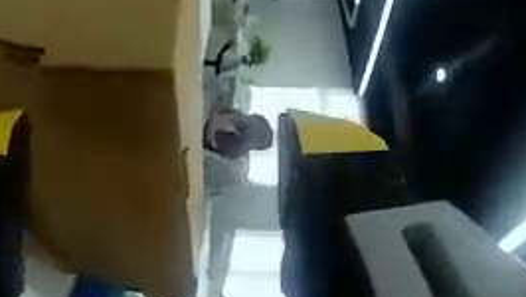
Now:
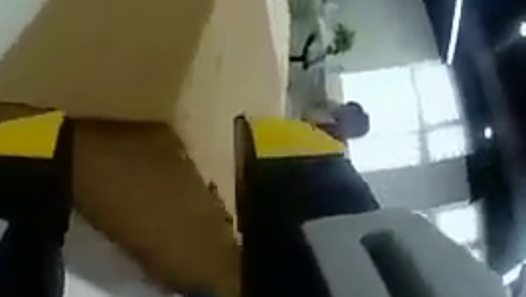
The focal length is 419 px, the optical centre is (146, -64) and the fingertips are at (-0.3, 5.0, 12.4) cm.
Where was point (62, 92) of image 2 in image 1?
[4, 27]
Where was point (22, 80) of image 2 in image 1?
out of view
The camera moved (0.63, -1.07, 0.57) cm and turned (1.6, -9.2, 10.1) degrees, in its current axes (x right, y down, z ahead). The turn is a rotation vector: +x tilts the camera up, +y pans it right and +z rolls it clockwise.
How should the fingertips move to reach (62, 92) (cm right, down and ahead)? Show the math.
Match in image 1: (4, 27)
Lens distortion: large, but it mostly cancels out here
With the camera's turn undone = (4, 27) rotated by (-1.6, 9.2, -10.1) degrees = (93, 53)
Disparity in y = 53 - 92 = -39 px
Pixels from centre = 53 - (-64) = 117 px
Depth = (focal length * move down - pixels from centre * move ahead) / disparity = (419 * (-1.07) - 117 * 0.57) / (-39) = (-448.33 - 66.69) / (-39) = -515.02 / (-39) = 13.2 cm
Right of the camera: about -2.8 cm
Down from the camera: about 5.2 cm
Offset = (right, down, depth) - fingertips = (-2.8, 5.2, 13.2) - (-0.3, 5.0, 12.4) = (-2.5, 0.2, 0.8) cm
Between the fingers? maybe
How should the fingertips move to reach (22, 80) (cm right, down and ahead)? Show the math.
Match in image 1: out of view, so can't triangulate
Depth by eye: about 15.5 cm
Right of the camera: about -5.0 cm
Down from the camera: about 5.7 cm
Offset = (right, down, depth) - fingertips = (-5.0, 5.7, 15.5) - (-0.3, 5.0, 12.4) = (-4.7, 0.7, 3.1) cm
Between the fingers? no
